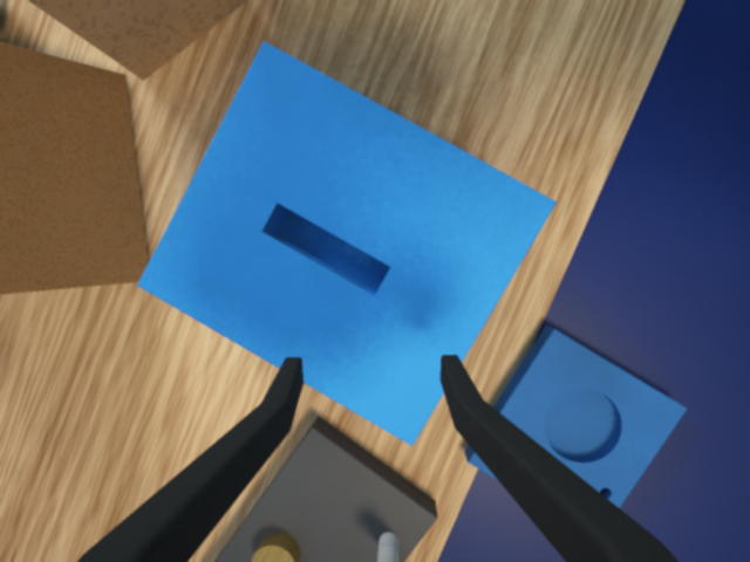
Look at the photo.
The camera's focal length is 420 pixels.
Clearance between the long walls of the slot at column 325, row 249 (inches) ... 0.5 inches
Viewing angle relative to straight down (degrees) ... 5°
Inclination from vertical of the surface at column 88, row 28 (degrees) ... 0°
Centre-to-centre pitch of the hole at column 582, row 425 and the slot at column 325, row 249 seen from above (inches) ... 5.9 inches
